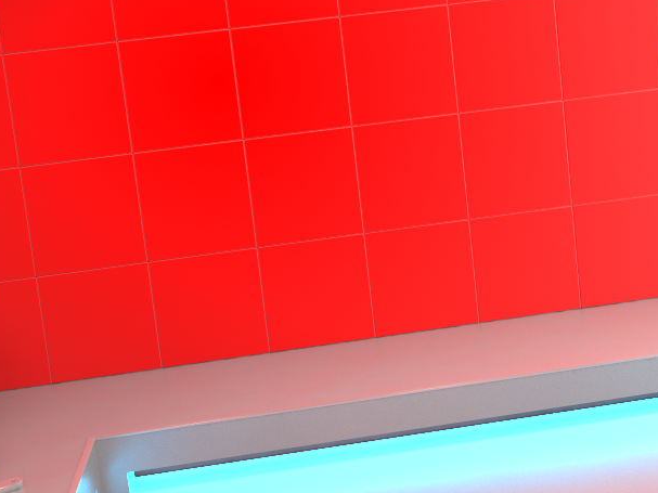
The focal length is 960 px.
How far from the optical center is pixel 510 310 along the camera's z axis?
15.1ft

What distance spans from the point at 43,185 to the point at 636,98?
9.07ft

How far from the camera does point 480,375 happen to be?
12.7 ft

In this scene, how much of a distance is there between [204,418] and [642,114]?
2465 mm

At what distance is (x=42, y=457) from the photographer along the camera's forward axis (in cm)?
353

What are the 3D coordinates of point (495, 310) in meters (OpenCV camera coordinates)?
(0.79, 0.30, 4.60)

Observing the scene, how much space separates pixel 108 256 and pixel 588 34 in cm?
243

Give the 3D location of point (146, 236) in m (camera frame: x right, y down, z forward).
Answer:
(-0.83, -0.05, 4.35)

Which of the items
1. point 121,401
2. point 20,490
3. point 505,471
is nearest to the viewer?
point 20,490

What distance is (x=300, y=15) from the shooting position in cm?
426

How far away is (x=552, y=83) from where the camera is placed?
175 inches

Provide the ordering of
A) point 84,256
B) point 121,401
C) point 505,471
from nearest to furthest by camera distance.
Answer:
point 505,471 < point 121,401 < point 84,256

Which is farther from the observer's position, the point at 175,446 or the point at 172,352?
the point at 172,352

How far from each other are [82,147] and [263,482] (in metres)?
1.67

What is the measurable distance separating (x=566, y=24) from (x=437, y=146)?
825 mm

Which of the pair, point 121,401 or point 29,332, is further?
point 29,332

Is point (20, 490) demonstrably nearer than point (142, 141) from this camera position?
Yes

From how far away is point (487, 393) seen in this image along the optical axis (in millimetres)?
3810

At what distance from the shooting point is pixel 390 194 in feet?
14.6

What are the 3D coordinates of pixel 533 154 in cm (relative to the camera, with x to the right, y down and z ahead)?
(96, -43, 449)

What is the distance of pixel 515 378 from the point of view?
3.81m

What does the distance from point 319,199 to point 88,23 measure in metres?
1.30

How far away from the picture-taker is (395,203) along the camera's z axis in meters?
4.46
